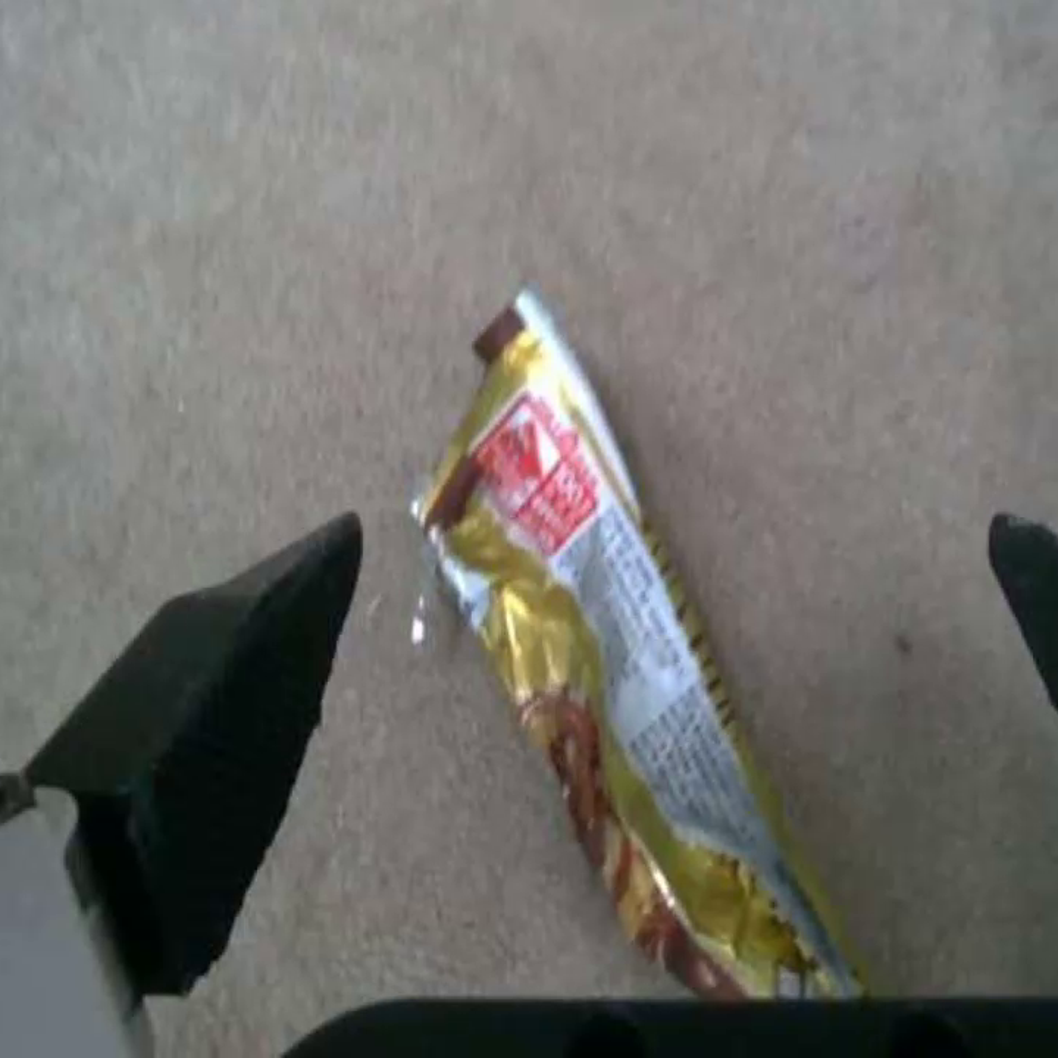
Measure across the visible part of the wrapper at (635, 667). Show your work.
Physical span ≈ 4.8 cm
Opposite edges: (522, 719), (700, 638)
Span in the image = √((700 - 522)² + (719 - 638)²) = 196 px
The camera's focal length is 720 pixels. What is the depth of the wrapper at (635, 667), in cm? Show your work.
Depth = focal length × physical span / span in the image = 720 × 4.8 / 196 = 17.6 cm
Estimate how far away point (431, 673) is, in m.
0.207
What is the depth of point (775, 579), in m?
0.203
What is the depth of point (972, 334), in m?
0.225
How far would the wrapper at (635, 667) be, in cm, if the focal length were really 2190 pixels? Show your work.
Depth = focal length × physical span / span in the image = 2190 × 4.8 / 196 = 53.6 cm
